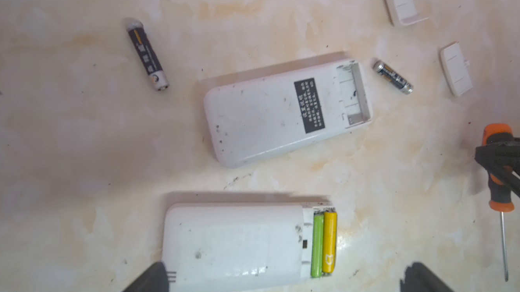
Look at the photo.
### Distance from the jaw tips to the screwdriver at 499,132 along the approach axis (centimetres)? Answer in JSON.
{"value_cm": 15.5}

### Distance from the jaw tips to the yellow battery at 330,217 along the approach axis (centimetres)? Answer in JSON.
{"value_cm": 9.3}

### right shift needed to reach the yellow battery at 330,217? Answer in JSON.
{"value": true}

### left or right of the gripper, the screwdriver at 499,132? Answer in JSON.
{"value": "right"}

